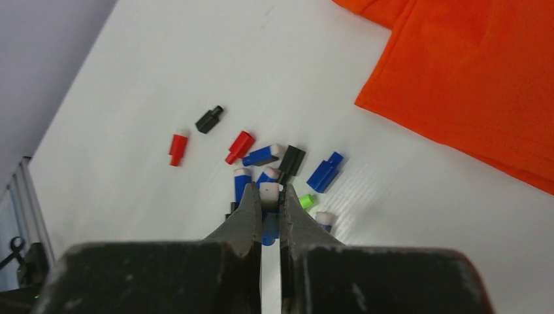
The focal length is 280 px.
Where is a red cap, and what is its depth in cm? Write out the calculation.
Pixel: (243, 143)
Edges: (228, 163), (249, 135)
Apparent size = sqrt((249 - 228)^2 + (163 - 135)^2) = 35 px
Physical size ≈ 3.4 cm
Depth = focal length * physical size / apparent size = 280 * 3.4 / 35 = 27.2 cm
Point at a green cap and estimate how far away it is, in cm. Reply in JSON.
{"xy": [308, 199], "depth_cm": 21.8}
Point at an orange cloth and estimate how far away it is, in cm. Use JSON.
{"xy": [460, 83], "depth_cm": 17.9}
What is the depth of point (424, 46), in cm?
19.3
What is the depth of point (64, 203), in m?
0.44
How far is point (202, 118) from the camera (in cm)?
29.5
